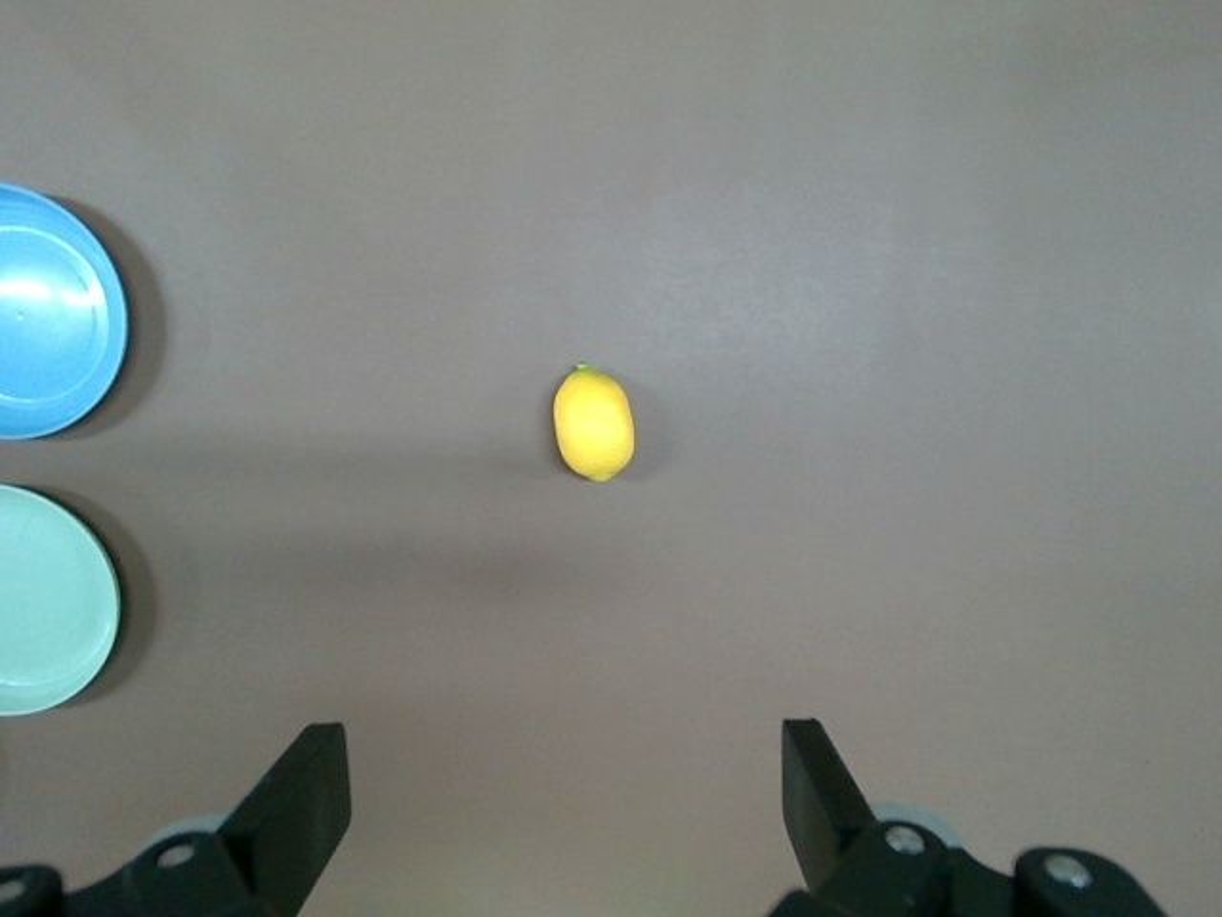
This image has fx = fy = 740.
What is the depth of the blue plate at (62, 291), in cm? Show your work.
Actual size ≈ 17.2 cm
Edge pixels: (63, 209), (63, 426)
Size in the image = 426 − 209 = 217 px
Distance from the camera = focal length × actual size / size in the image = 740 × 17.2 / 217 = 58.7 cm
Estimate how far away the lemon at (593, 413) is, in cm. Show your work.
Actual size ≈ 8.4 cm
Edge pixels: (593, 369), (593, 478)
Size in the image = 478 − 369 = 109 px
Distance from the camera = focal length × actual size / size in the image = 740 × 8.4 / 109 = 57.0 cm
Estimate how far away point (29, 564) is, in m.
0.62
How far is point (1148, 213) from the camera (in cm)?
58.7
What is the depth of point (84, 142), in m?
0.58
